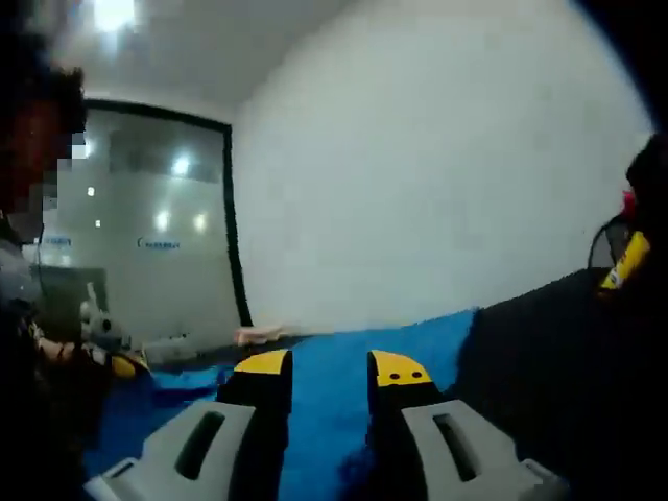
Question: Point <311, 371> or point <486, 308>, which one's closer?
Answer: Point <311, 371>

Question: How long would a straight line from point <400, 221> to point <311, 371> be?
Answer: 44.1 cm

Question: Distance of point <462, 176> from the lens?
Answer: 46.9 cm

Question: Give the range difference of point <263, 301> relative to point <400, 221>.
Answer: 43.3 cm

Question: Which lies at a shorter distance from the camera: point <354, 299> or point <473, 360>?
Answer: Point <473, 360>

